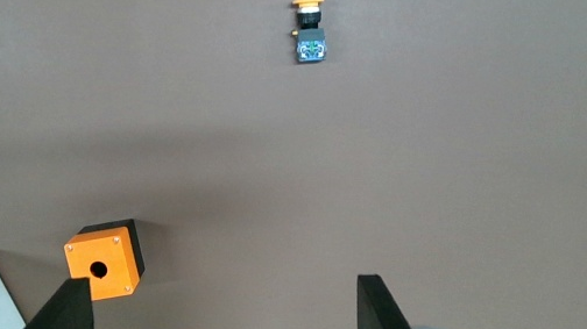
In this image, the orange box at <105, 255> sits on the gripper's left.
Counting only the direction the gripper points, the orange box at <105, 255> is ahead of the jaw tips by 370 millimeters.
